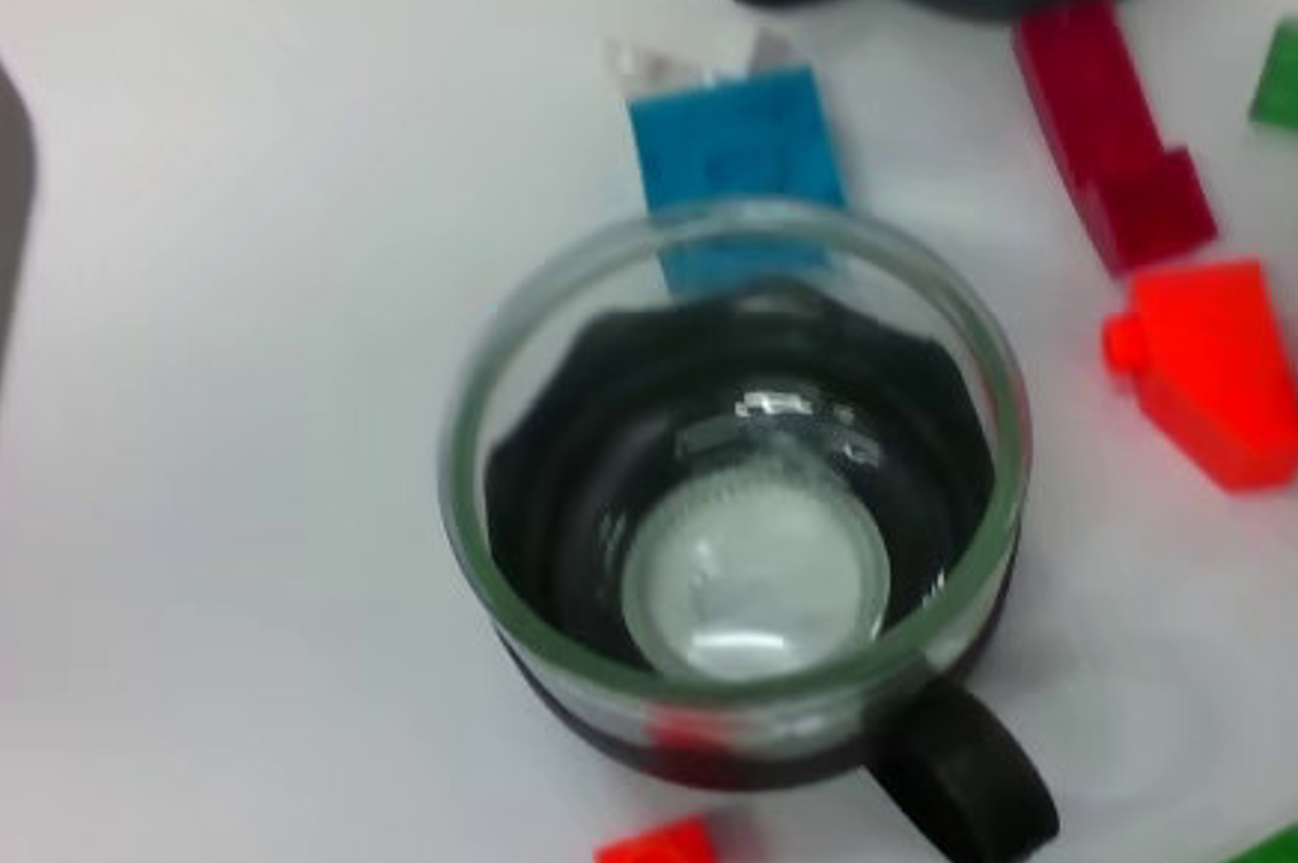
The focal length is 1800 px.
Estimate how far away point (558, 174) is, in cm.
31.7
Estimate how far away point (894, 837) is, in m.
0.257
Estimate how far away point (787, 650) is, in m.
0.271
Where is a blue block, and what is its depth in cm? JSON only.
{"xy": [736, 141], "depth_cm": 30.7}
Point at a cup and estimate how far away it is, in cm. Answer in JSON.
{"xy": [736, 438], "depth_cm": 28.0}
